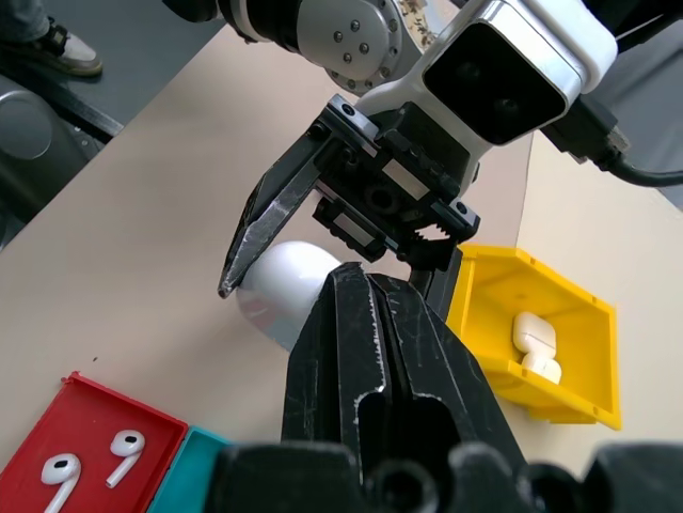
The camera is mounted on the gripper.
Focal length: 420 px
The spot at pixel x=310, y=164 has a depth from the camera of 6 inches.
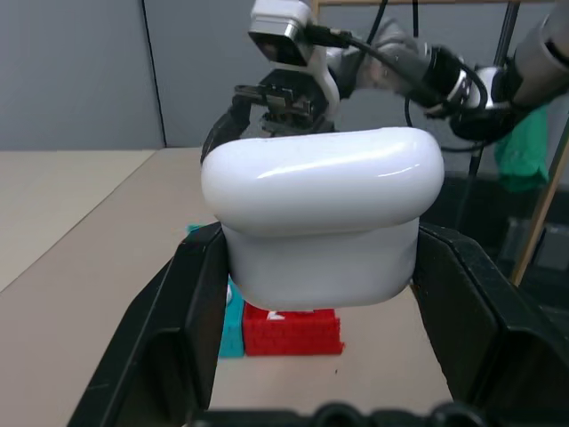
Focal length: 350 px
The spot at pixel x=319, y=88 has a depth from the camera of 12 inches.
